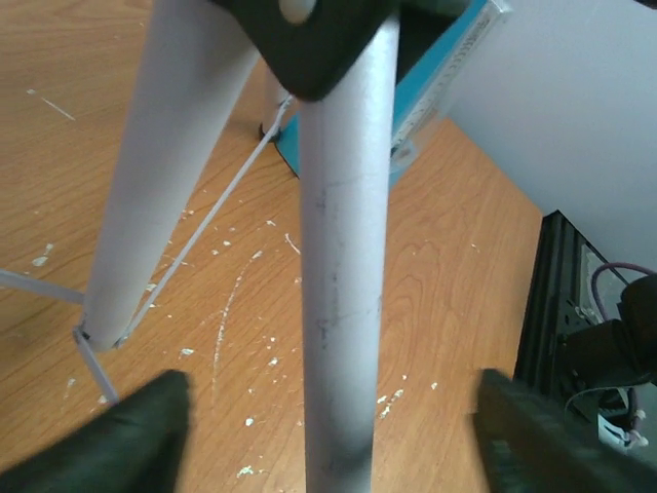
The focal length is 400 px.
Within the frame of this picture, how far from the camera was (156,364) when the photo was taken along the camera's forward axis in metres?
0.23

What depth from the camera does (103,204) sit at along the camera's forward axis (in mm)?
258

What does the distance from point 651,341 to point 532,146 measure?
0.38 meters

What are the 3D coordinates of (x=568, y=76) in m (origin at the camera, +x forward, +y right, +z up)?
(0.569, 0.348, 0.245)

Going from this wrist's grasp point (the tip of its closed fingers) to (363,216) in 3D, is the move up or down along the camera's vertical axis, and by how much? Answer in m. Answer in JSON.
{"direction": "up", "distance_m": 0.040}

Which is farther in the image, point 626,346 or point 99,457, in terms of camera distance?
point 626,346

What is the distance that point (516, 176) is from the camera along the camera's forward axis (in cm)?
66.9

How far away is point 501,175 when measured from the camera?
626 mm

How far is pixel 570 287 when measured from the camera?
0.54 m

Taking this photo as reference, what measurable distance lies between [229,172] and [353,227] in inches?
11.26

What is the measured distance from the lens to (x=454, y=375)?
0.35 m

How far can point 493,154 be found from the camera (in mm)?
668

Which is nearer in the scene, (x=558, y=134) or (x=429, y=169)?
(x=429, y=169)

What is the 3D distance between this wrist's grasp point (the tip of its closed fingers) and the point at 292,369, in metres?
0.18

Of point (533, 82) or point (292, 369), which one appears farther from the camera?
point (533, 82)

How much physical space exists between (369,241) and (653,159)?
706 mm

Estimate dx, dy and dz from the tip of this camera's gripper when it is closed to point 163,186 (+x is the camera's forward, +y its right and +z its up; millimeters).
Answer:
(14, -45, 52)

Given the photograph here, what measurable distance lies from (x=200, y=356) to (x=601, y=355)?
38.4cm

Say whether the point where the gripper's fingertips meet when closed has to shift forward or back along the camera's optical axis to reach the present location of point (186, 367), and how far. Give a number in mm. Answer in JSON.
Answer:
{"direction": "forward", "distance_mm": 140}

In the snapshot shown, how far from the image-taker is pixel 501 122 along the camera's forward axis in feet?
2.09

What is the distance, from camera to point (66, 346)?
8.20 inches

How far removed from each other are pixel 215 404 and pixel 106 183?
16.1cm

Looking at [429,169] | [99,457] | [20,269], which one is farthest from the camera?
[429,169]

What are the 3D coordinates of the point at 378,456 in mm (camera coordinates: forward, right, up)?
(272, 36, -142)

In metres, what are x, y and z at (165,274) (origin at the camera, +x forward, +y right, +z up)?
(0.255, -0.101, -0.017)

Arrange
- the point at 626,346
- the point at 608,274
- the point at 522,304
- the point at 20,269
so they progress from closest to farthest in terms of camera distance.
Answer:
1. the point at 20,269
2. the point at 626,346
3. the point at 522,304
4. the point at 608,274

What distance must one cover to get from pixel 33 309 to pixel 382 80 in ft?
0.75
